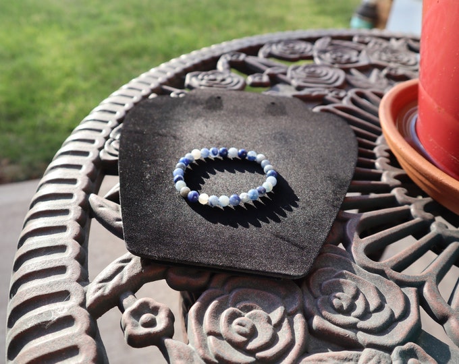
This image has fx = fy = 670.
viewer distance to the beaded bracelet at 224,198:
43.0 cm.
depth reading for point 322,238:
41.3 cm.
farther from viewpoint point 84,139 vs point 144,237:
Point 84,139.
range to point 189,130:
49.7 cm.
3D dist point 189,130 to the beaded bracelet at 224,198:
8.7 cm.
